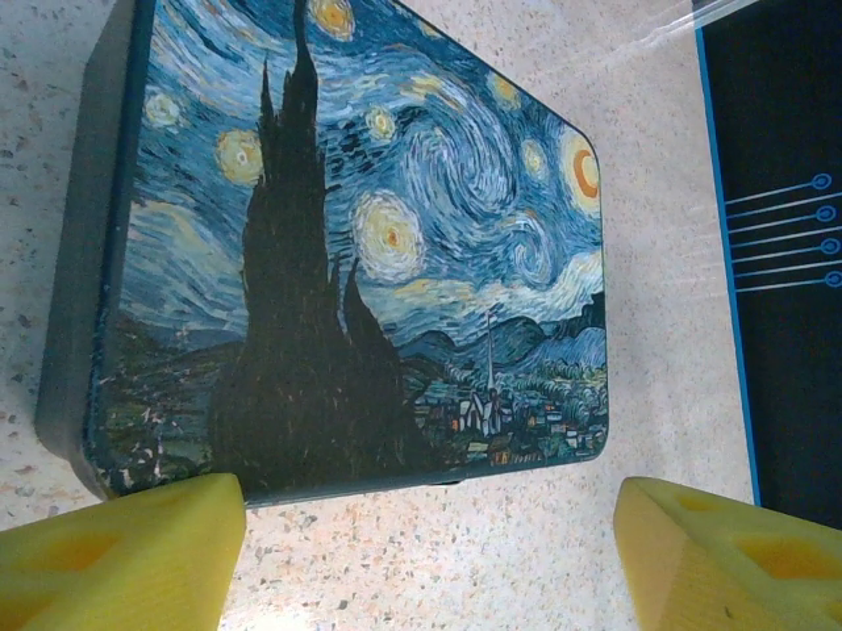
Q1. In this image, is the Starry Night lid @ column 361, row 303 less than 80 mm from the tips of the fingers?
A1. yes

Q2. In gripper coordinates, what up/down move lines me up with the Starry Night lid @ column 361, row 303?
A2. up by 21 mm

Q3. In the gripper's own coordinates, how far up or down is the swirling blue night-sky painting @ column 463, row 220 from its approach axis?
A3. up by 30 mm

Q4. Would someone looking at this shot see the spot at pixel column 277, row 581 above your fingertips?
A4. no

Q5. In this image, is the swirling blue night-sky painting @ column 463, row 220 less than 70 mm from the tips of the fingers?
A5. no

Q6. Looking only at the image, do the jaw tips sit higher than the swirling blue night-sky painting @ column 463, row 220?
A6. no

